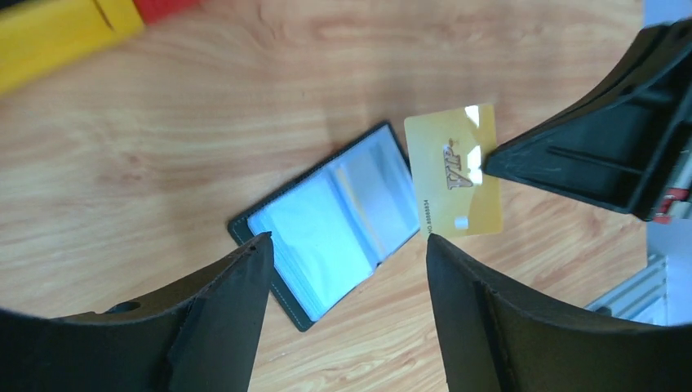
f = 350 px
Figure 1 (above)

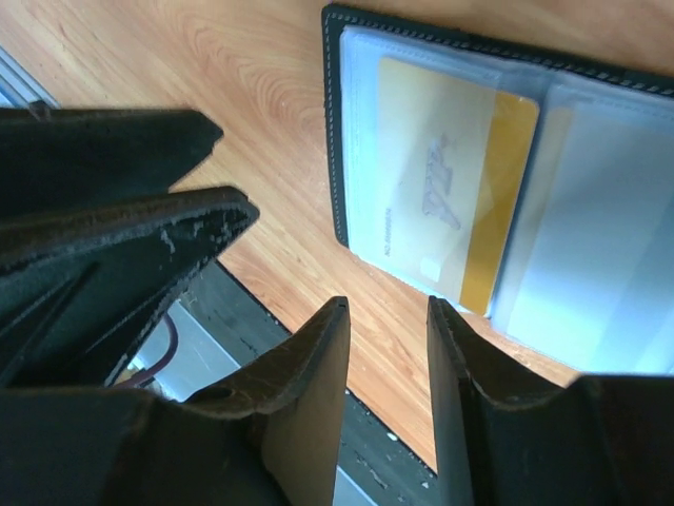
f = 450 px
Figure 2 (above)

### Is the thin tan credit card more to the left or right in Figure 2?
Right.

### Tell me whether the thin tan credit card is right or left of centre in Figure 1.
Right.

